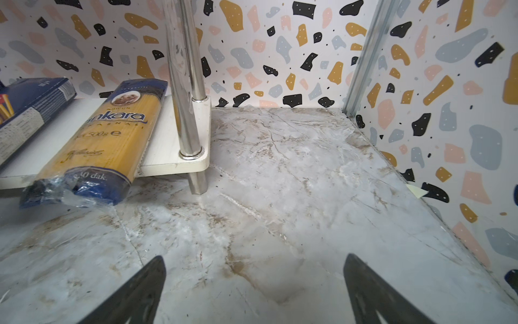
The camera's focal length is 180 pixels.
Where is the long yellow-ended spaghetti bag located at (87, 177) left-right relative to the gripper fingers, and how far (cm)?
It's 14.2 centimetres to the left.
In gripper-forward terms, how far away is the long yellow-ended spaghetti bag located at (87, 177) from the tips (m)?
Approx. 0.067 metres.
